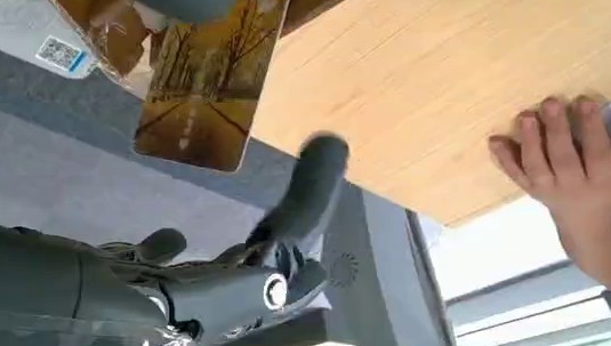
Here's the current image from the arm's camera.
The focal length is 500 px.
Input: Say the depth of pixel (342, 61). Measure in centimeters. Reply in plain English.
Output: Pixel (342, 61) has a depth from the camera of 37.5 cm.
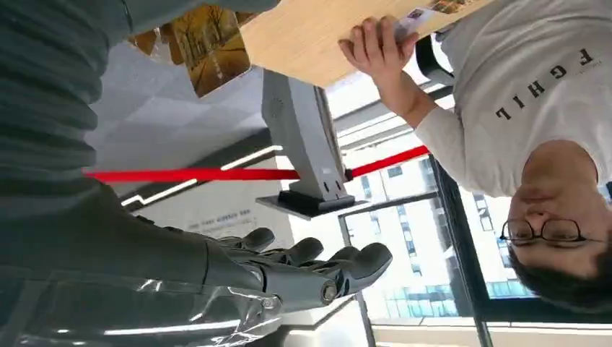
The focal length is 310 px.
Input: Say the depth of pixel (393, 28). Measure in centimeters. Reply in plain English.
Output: Pixel (393, 28) has a depth from the camera of 53.0 cm.
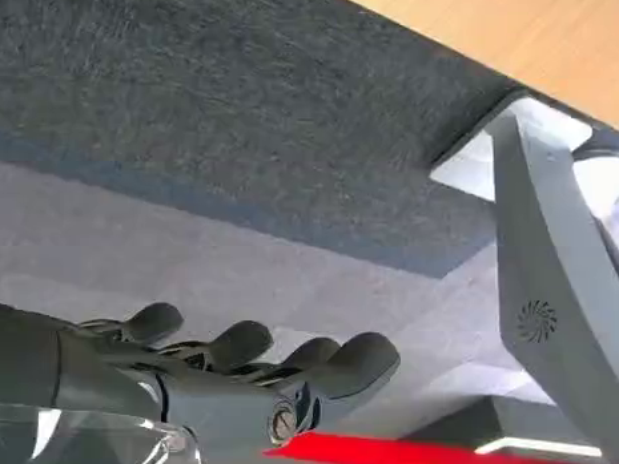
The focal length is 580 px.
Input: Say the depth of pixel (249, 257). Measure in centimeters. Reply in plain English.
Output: Pixel (249, 257) has a depth from the camera of 188.2 cm.
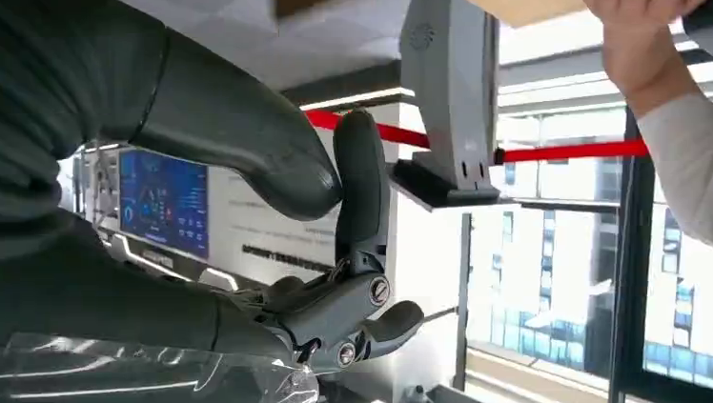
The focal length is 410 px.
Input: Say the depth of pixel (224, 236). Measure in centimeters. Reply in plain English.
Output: Pixel (224, 236) has a depth from the camera of 467.5 cm.
